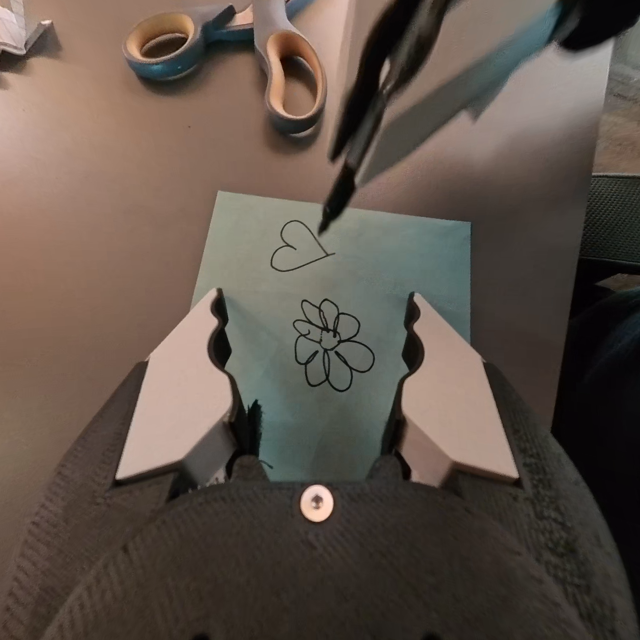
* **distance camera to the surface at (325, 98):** 0.170 meters
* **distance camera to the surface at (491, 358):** 0.146 meters
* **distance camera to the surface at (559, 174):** 0.174 meters
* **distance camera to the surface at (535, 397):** 0.141 meters
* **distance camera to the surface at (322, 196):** 0.167 meters
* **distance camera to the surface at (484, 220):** 0.165 meters
